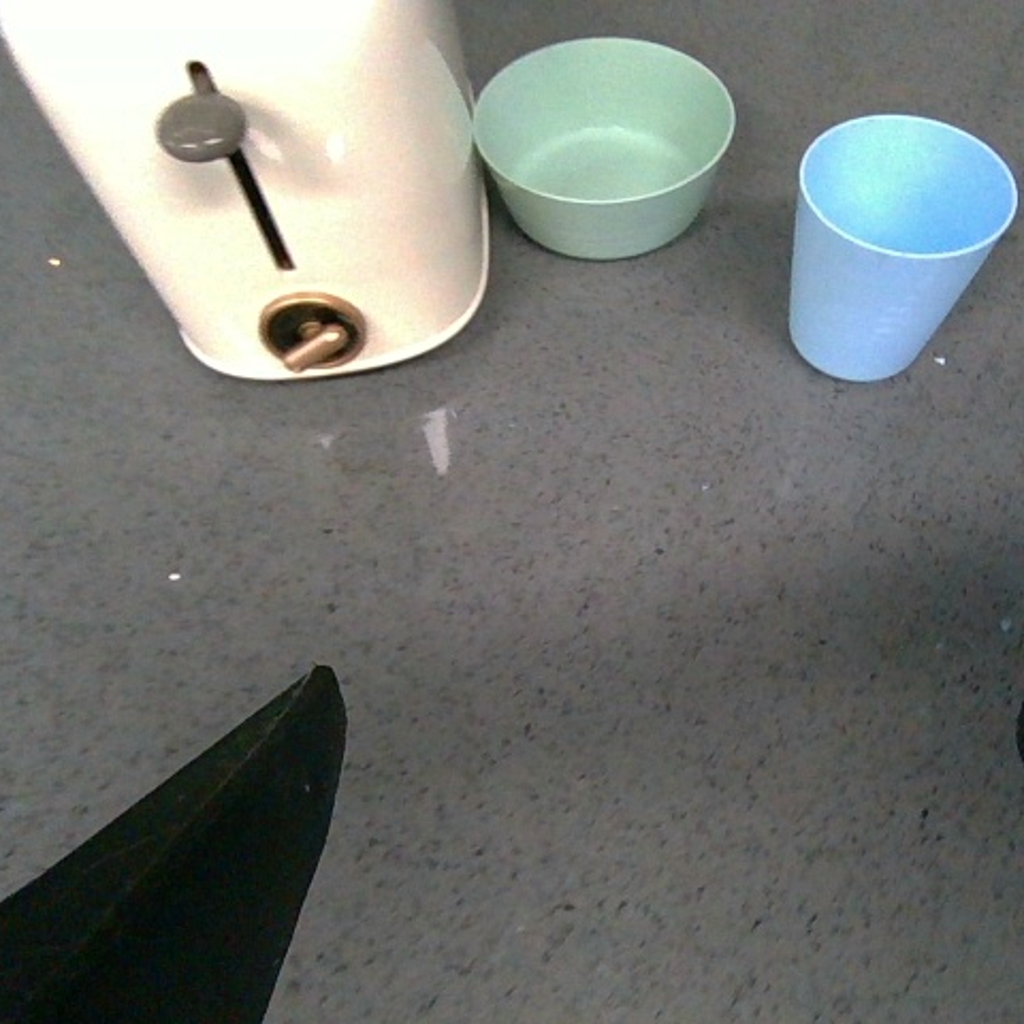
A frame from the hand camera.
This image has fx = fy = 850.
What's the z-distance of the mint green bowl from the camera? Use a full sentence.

The camera is separated from the mint green bowl by 44.5 cm.

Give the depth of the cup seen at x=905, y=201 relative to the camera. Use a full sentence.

From the viewpoint of this photo, the cup seen at x=905, y=201 is 34.8 cm away.

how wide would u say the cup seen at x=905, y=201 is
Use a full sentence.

In reality, the cup seen at x=905, y=201 is 7.3 cm wide.

